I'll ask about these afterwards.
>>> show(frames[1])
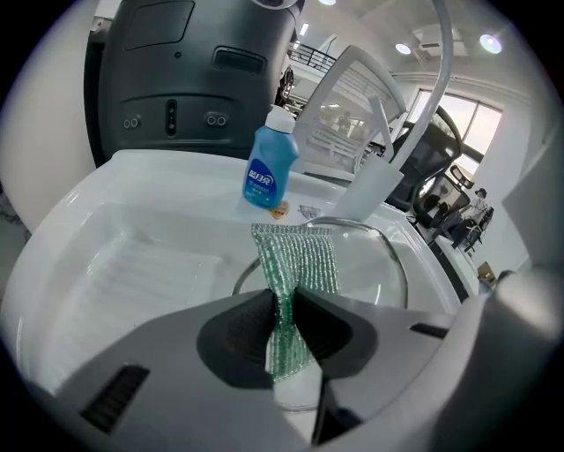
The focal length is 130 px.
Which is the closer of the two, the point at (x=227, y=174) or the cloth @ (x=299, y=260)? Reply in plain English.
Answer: Between the point at (x=227, y=174) and the cloth @ (x=299, y=260), the one that comes first in depth is the cloth @ (x=299, y=260).
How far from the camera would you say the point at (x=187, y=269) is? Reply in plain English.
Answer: The z-distance from the camera to the point at (x=187, y=269) is 0.145 metres.
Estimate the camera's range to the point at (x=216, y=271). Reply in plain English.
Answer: The camera is separated from the point at (x=216, y=271) by 0.159 metres.
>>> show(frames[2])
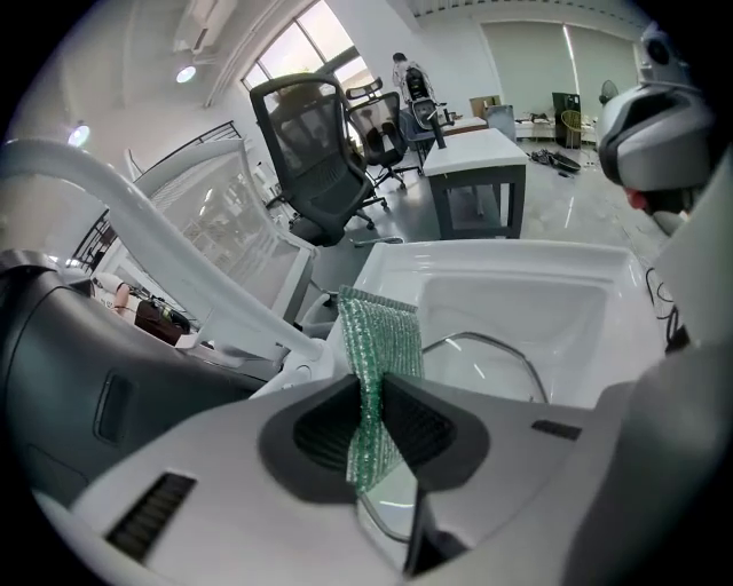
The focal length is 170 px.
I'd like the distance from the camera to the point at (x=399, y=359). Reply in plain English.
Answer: The z-distance from the camera to the point at (x=399, y=359) is 0.122 metres.
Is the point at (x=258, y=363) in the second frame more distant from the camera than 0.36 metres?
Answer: Yep
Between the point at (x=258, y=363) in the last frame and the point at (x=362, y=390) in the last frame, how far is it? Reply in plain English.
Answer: The estimated distance from the point at (x=258, y=363) in the last frame to the point at (x=362, y=390) in the last frame is 0.597 metres.
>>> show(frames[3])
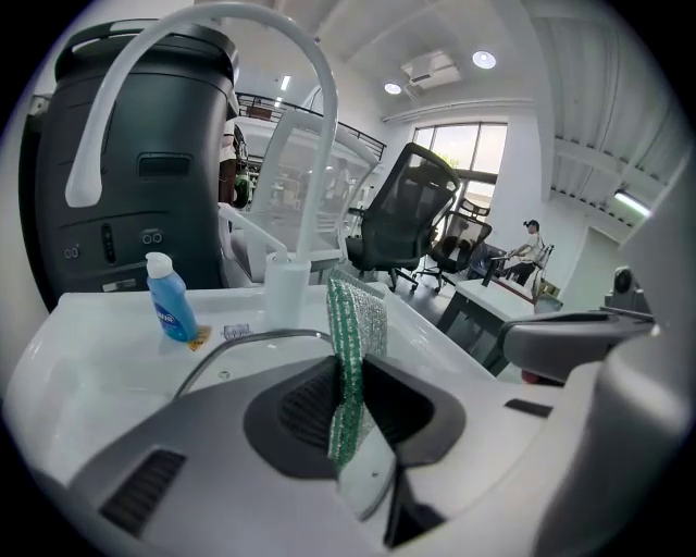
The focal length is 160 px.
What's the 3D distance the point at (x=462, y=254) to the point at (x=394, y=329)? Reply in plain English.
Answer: Measured point to point, the point at (x=462, y=254) and the point at (x=394, y=329) are 1.907 metres apart.
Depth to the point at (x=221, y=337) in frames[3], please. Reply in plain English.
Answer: The point at (x=221, y=337) in frames[3] lies at roughly 0.185 metres from the camera.
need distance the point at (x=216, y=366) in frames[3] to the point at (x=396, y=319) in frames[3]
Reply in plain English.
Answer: The actual distance between the point at (x=216, y=366) in frames[3] and the point at (x=396, y=319) in frames[3] is close to 0.307 metres.
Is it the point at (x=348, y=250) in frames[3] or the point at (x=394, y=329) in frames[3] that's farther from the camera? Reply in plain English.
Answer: From the camera's viewpoint, the farther of the point at (x=348, y=250) in frames[3] and the point at (x=394, y=329) in frames[3] is the point at (x=348, y=250) in frames[3].
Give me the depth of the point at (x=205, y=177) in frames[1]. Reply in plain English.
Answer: By my estimate, the point at (x=205, y=177) in frames[1] is 0.175 metres from the camera.
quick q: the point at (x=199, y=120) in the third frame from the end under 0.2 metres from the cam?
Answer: Nope
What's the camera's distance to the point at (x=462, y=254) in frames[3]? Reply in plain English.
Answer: From where the picture was taken, the point at (x=462, y=254) in frames[3] is about 1.683 metres away.
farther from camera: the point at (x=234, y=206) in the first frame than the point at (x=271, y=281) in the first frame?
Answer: Yep
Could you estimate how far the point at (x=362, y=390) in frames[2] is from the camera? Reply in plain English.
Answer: The point at (x=362, y=390) in frames[2] is at a depth of 0.103 metres.
